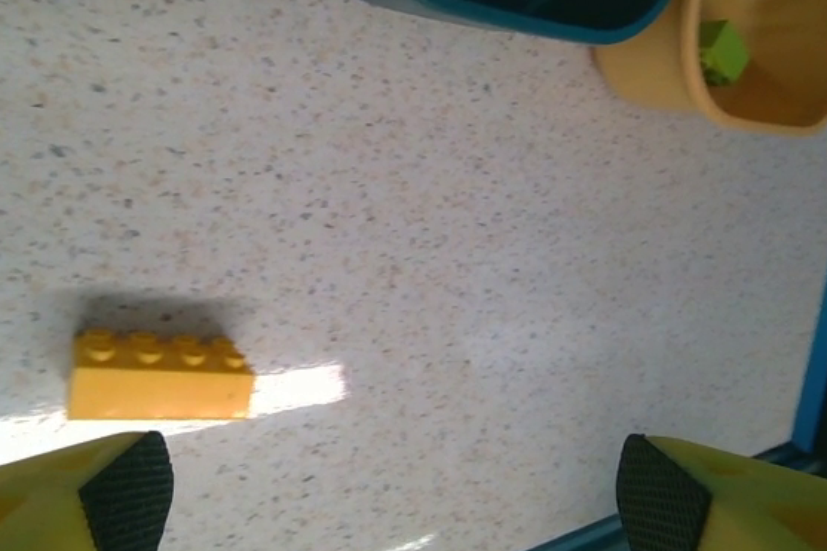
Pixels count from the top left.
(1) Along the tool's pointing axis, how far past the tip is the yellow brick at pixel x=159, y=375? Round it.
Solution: 0.09 m
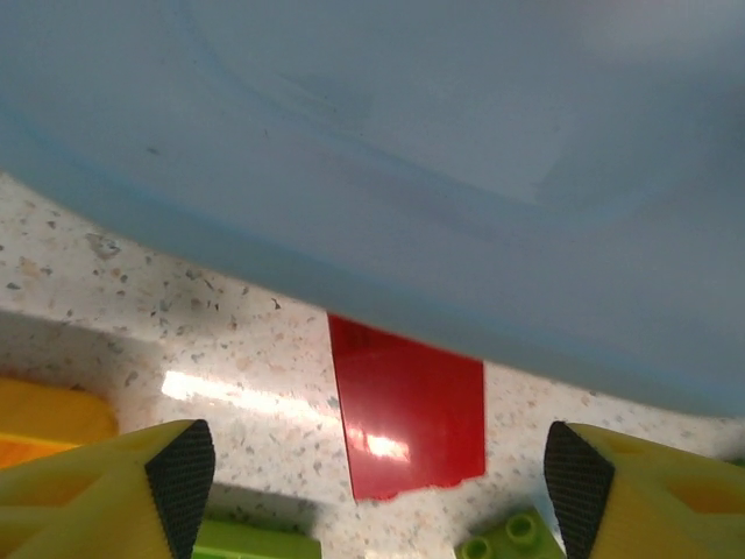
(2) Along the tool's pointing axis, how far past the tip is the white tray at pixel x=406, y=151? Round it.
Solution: 0.04 m
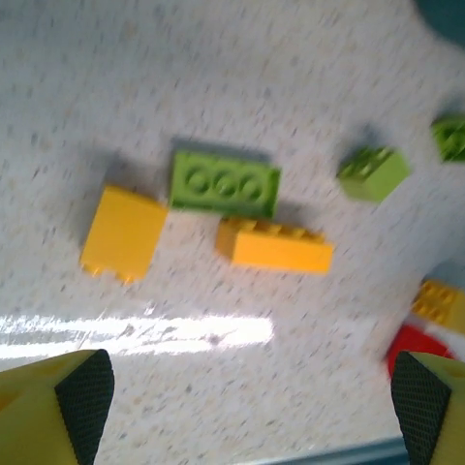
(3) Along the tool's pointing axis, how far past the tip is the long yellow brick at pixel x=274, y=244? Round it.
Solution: 0.12 m
